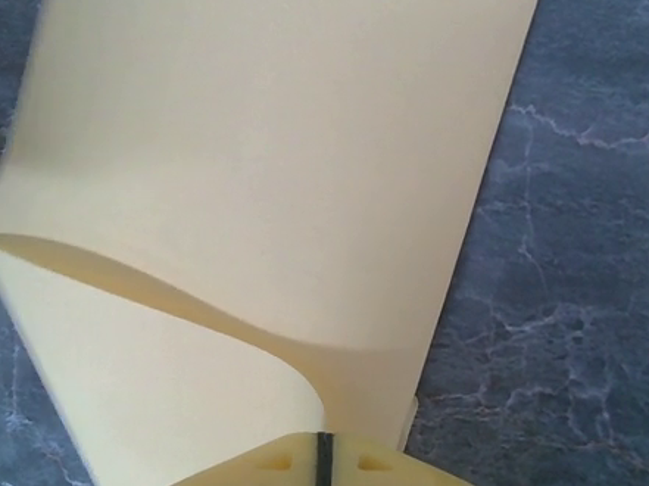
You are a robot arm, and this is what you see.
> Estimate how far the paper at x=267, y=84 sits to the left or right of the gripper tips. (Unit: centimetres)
Left by 1.3 centimetres
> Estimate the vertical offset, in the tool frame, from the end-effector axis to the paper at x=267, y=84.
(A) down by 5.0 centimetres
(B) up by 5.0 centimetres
B
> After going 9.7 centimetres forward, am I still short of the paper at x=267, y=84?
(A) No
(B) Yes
A
